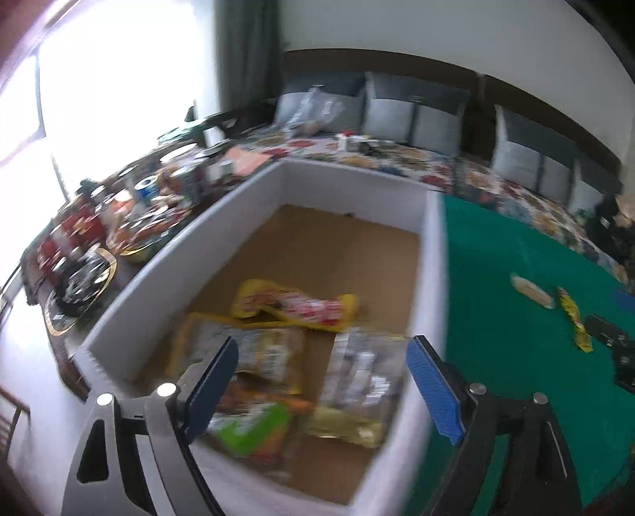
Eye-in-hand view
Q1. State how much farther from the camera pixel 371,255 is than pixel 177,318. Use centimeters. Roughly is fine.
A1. Around 10 centimetres.

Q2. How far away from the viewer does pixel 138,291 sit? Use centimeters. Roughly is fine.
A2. Around 22 centimetres.

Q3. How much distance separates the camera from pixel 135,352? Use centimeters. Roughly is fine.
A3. Around 23 centimetres.

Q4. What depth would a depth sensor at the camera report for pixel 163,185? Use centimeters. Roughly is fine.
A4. Around 63 centimetres.

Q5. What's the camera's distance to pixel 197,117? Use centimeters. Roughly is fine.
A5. Around 139 centimetres.

